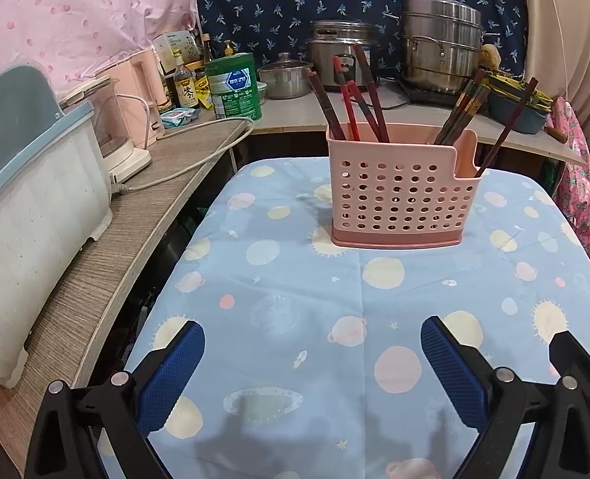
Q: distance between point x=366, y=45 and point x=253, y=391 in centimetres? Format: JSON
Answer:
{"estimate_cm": 94.1}
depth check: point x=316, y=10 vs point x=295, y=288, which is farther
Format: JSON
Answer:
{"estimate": "point x=316, y=10"}
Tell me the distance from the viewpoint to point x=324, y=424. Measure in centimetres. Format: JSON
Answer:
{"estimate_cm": 19.6}
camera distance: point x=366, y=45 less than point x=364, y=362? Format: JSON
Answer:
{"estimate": false}
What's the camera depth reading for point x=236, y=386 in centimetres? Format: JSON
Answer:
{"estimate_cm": 23.1}
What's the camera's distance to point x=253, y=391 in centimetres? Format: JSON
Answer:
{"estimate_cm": 22.7}
